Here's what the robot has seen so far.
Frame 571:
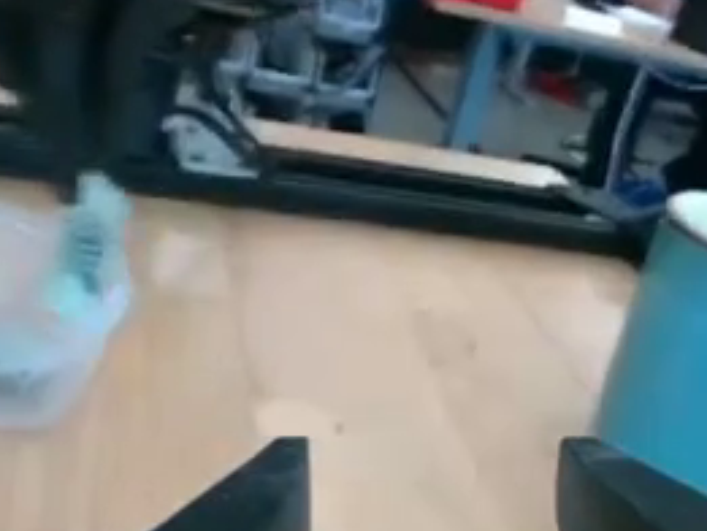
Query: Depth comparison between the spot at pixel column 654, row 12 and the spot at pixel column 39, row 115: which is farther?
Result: Farther: the spot at pixel column 654, row 12
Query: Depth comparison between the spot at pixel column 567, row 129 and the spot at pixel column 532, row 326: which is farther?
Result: The spot at pixel column 567, row 129, it's more distant.
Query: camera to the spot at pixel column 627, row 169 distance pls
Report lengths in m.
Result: Approximately 2.923 metres.
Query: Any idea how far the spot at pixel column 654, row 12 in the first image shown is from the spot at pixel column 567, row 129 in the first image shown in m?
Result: Roughly 1.346 metres in a straight line.
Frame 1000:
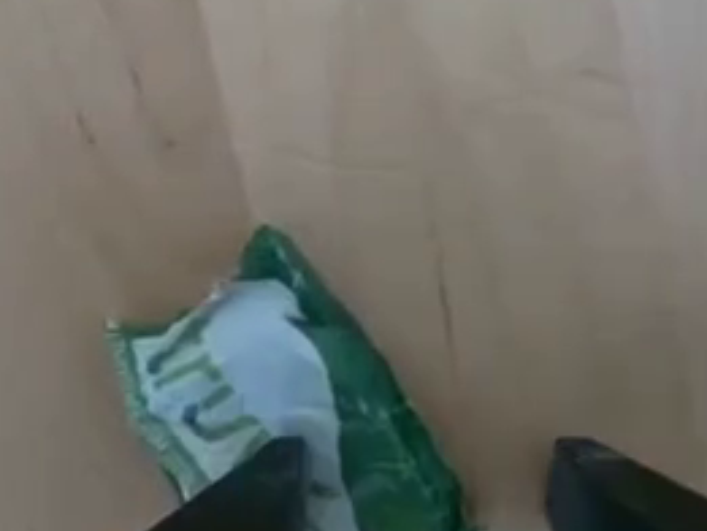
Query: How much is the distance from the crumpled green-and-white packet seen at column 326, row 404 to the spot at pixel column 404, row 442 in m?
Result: approx 0.010 metres
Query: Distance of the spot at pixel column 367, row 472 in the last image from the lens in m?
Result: Close to 0.102 metres.
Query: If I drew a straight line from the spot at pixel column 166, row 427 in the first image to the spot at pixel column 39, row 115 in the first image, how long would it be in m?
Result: 0.132 metres
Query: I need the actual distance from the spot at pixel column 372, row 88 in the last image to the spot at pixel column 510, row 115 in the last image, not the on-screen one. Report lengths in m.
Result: Around 0.016 metres, point to point.
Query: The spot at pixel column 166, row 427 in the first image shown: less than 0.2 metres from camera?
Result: No.
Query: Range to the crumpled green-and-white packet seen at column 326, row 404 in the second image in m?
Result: About 0.101 metres from the camera.
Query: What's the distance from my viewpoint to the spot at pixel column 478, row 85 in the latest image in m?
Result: Approximately 0.100 metres.
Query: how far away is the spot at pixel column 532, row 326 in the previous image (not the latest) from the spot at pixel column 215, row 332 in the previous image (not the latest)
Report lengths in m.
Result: Roughly 0.194 metres.
